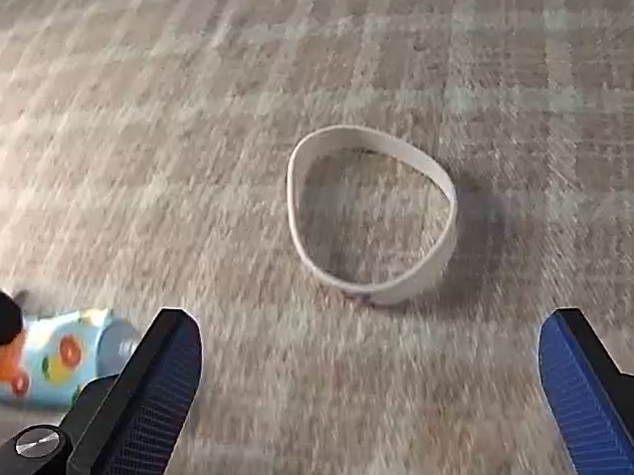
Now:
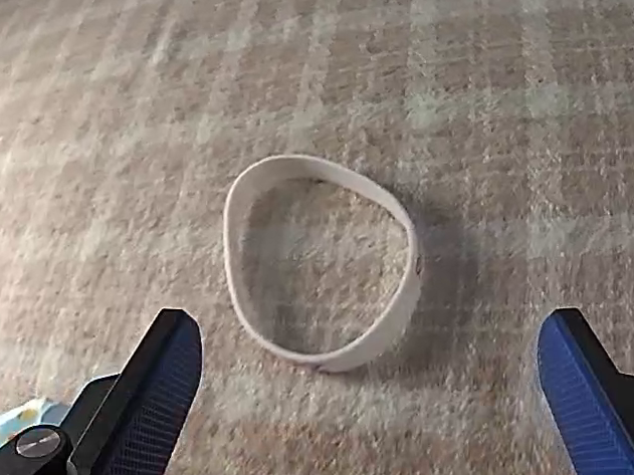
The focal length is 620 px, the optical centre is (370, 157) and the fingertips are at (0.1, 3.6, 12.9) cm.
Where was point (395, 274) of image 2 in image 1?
[434, 229]
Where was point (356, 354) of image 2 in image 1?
[400, 290]
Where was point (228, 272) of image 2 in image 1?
[290, 219]
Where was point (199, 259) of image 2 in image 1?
[258, 211]
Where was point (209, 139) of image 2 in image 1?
[269, 111]
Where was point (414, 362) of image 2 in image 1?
[449, 298]
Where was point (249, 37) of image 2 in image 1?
[306, 30]
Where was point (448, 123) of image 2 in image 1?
[482, 111]
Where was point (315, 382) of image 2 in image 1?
[362, 313]
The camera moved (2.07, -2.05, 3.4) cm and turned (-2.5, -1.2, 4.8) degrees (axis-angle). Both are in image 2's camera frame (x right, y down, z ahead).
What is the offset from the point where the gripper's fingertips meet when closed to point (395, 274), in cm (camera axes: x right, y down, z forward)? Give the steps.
Match in image 1: (434, 229)
Lens distortion: small
With the camera's turn undone = (434, 229) rotated by (2.5, 1.2, -4.8) degrees = (452, 196)
Disparity in y = 196 - 274 = -78 px
Pixels from centre = 196 - 157 = 39 px
Depth = (focal length * move down - pixels from centre * move ahead) / disparity = (620 * (-2.05) - 39 * 3.4) / (-78) = (-1271 - 132.6) / (-78) = -1403.6 / (-78) = 18.0 cm
Right of the camera = (x - centre x) * depth / focal length = (395 - 370) * 18.0 / 620 = 0.7 cm
Down from the camera = (y - centre y) * depth / focal length = (274 - 157) * 18.0 / 620 = 3.4 cm
Offset = (right, down, depth) - fingertips = (0.7, 3.4, 18.0) - (0.1, 3.6, 12.9) = (0.6, -0.2, 5.1) cm
Between the fingers? no
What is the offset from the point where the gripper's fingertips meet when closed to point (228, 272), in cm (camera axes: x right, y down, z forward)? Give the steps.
Match in image 1: (290, 219)
Lens distortion: small
With the camera's turn undone = (290, 219) rotated by (2.5, 1.2, -4.8) degrees = (308, 198)
Disparity in x = 308 - 228 = 80 px
Pixels from centre = 308 - 370 = -62 px
Depth = (focal length * move right - pixels from centre * move ahead) / disparity = (620 * 2.07 - (-62) * 3.4) / 80 = (1283.4 - (-210.8)) / 80 = 1494.2 / 80 = 18.7 cm
Right of the camera: about -4.4 cm
Down from the camera: about 3.6 cm
Offset = (right, down, depth) - fingertips = (-4.4, 3.6, 18.7) - (0.1, 3.6, 12.9) = (-4.5, 0.0, 5.8) cm
Between the fingers? no
